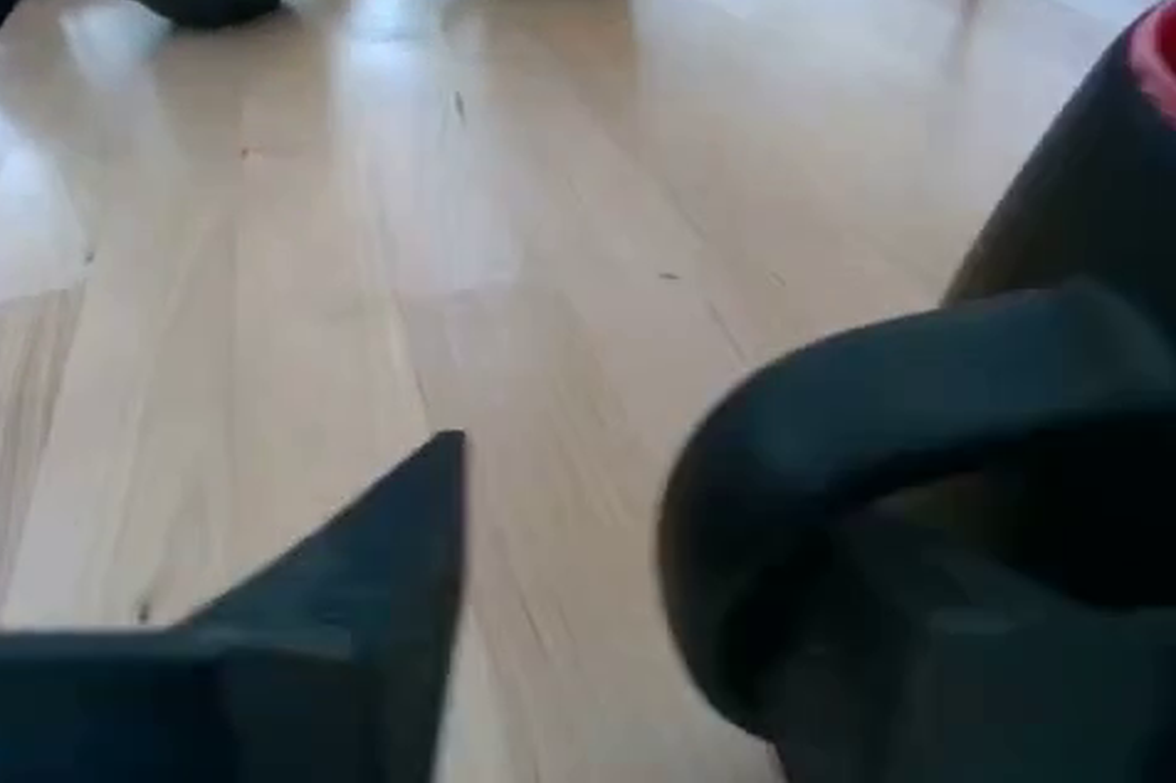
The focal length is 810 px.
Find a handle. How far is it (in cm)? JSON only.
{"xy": [962, 386], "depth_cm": 6.4}
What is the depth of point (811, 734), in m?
0.078
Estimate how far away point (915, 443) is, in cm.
6.3
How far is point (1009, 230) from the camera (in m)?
0.083
